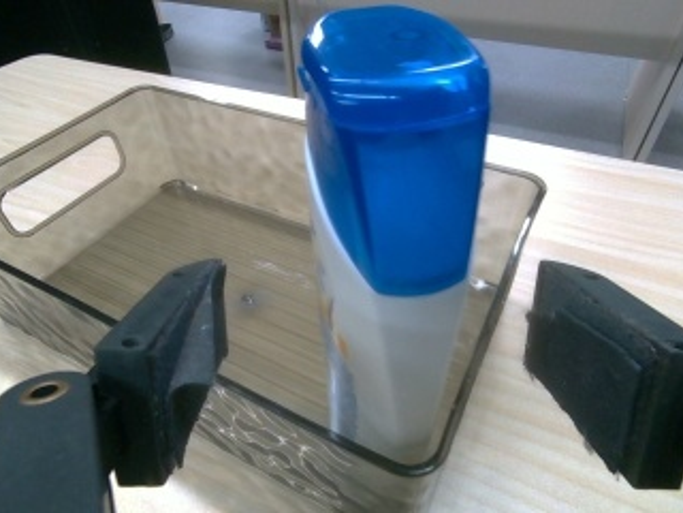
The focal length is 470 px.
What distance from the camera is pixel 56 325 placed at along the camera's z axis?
0.679 ft

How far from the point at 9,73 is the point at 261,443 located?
0.589 meters

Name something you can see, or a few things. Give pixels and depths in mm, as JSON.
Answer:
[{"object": "desk", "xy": [630, 225], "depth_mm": 307}, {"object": "blue-capped white bottle", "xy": [395, 229], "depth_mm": 85}]

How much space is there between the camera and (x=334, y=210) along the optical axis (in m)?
0.092

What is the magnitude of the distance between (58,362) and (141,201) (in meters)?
0.133

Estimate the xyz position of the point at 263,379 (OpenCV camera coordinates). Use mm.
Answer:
(-39, 62, 233)

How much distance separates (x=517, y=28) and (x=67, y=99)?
51.83 inches

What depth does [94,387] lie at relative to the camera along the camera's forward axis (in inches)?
2.59

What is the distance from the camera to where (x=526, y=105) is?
178.2 centimetres

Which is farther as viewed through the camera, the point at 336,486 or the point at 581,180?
the point at 581,180

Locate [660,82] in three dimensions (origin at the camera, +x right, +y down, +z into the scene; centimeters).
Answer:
(87.3, -47.6, 127.2)

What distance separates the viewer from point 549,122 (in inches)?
66.43

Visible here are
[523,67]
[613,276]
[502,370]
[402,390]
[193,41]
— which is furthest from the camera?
[193,41]

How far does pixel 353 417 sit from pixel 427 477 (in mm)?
26

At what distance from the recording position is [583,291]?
8.3cm

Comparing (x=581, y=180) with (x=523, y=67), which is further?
(x=523, y=67)

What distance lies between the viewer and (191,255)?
29.8cm

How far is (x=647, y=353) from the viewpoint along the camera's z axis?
69mm
